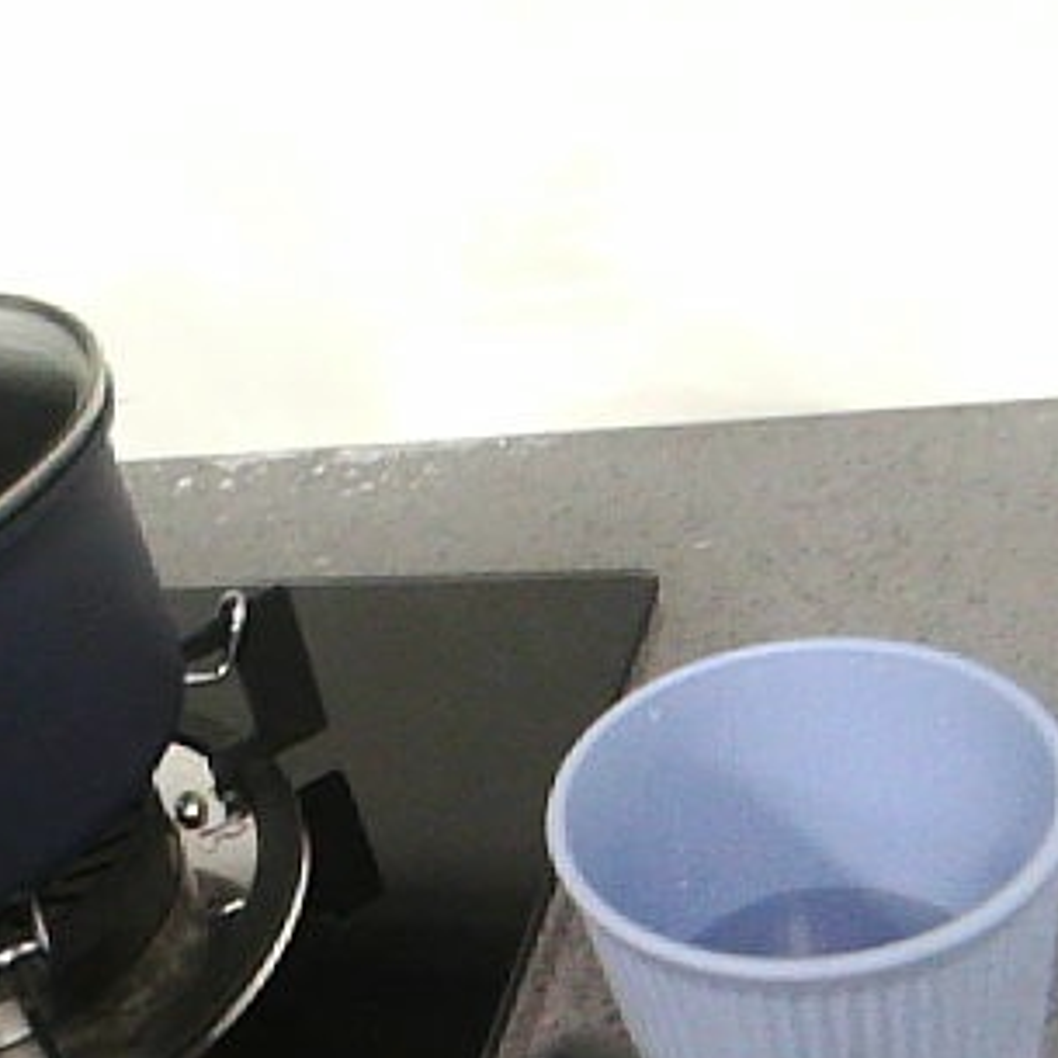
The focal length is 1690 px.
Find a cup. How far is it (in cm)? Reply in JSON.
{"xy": [809, 837], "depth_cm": 31.3}
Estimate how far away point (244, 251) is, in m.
0.61
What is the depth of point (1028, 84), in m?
0.50
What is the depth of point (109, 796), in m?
0.37
